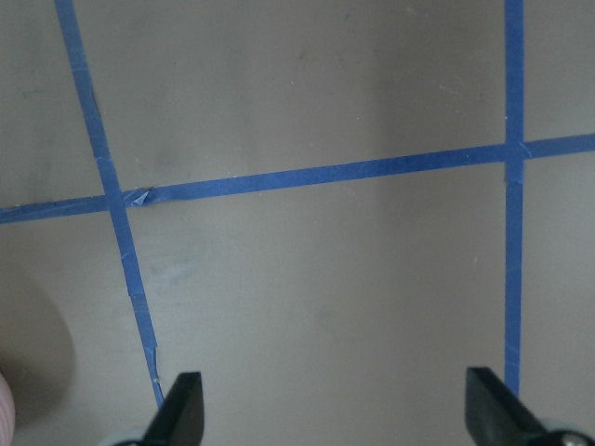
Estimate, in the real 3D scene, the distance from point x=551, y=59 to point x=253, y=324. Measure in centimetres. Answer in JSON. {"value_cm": 23.0}
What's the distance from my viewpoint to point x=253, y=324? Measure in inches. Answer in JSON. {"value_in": 11.0}
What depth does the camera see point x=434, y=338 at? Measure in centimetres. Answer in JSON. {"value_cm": 27.7}
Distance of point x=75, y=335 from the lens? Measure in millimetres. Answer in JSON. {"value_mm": 288}
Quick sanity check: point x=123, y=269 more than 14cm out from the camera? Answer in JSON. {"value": true}
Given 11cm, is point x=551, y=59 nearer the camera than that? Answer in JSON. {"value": false}
